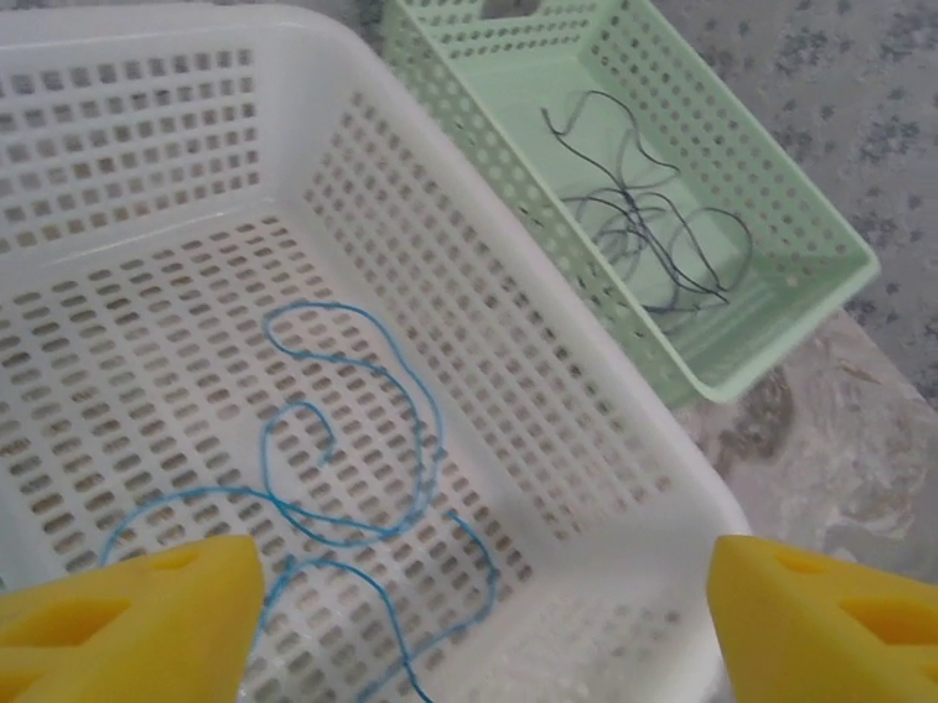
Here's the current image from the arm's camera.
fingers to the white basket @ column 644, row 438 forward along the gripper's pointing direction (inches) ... 6
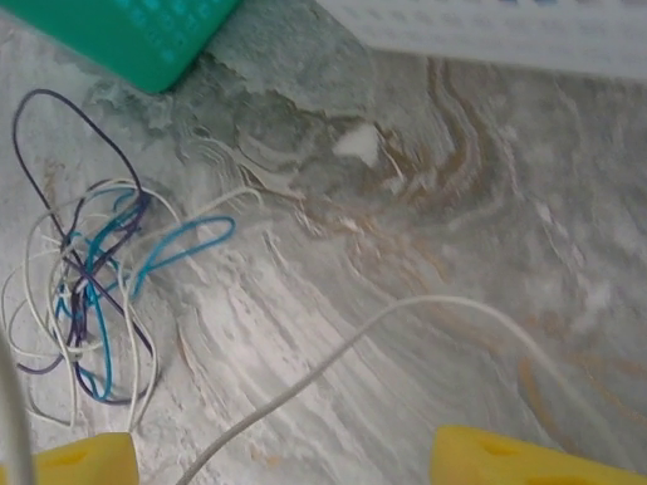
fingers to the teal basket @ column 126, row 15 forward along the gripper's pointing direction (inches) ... 8
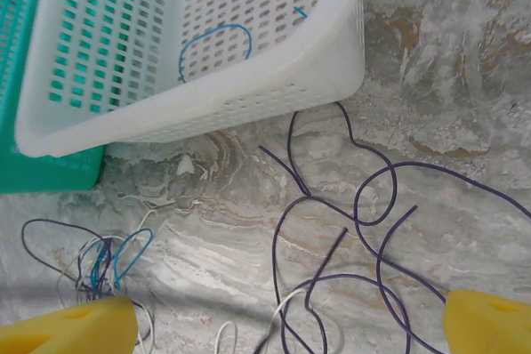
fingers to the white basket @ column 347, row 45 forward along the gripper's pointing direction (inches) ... 4
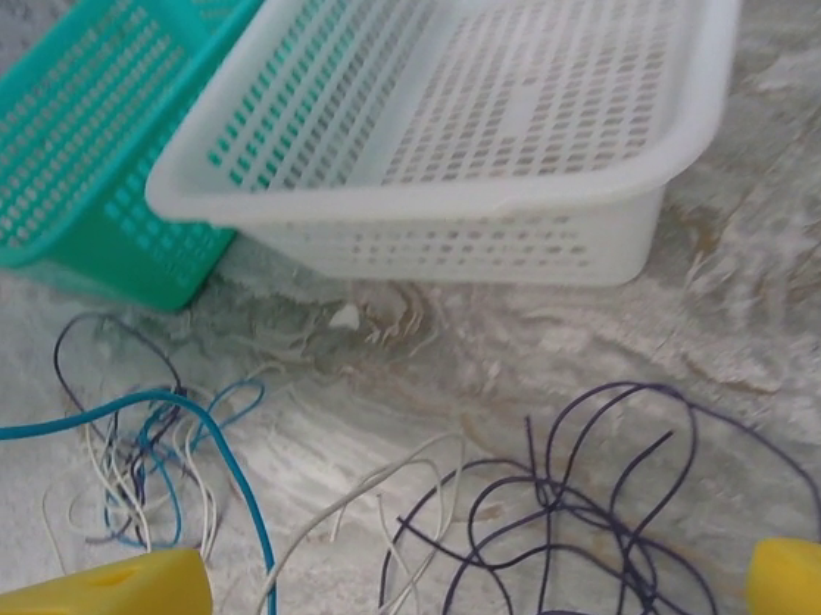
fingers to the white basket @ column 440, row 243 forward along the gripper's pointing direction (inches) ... 7
